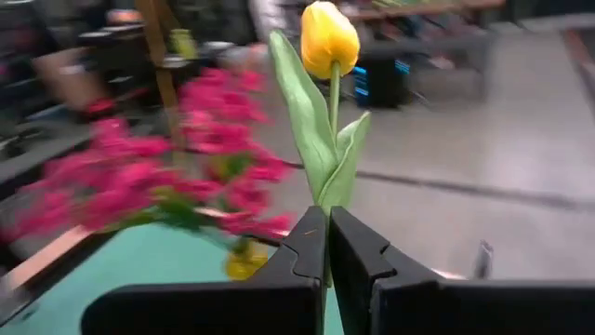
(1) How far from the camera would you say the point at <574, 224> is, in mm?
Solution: It's 1561 mm away.
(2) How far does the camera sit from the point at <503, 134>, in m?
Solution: Estimated at 2.329 m.
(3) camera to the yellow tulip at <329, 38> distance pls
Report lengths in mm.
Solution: I'd estimate 127 mm.
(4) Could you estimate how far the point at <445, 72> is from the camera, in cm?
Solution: Depth: 290.2 cm.
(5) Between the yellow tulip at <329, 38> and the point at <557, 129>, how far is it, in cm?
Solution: Straight line: 287.9 cm.
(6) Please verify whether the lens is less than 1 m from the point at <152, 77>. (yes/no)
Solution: No
